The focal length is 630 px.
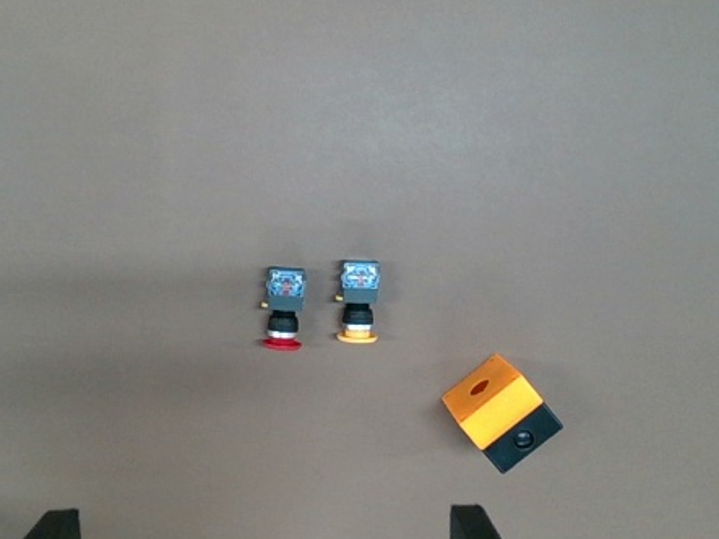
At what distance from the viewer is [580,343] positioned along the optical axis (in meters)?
0.644

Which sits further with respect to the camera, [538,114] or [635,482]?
[635,482]

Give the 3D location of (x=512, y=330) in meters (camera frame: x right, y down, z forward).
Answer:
(0.150, 0.061, 0.636)

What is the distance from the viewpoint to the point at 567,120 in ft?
2.004

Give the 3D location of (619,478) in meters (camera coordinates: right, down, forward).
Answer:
(0.270, 0.218, 0.670)

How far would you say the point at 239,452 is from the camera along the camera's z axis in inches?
24.69

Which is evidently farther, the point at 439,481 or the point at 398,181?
the point at 439,481

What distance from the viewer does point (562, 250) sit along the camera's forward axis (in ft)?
2.063

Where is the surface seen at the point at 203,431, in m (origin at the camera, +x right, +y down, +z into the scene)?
(-0.158, 0.163, 0.620)

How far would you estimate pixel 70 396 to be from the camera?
60.0cm

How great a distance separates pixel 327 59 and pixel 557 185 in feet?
0.816

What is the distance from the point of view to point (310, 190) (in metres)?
0.597

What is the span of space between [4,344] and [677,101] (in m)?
0.688

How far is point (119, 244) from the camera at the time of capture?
23.07 inches

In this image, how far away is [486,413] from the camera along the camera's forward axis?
56.6 cm

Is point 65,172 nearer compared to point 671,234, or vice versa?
point 65,172

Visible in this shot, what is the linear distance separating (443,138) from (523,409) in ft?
0.848

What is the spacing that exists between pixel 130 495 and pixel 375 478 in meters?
0.254

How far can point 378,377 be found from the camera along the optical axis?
0.630 m

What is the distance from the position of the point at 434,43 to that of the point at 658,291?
32.7cm

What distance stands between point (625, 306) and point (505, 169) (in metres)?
0.184
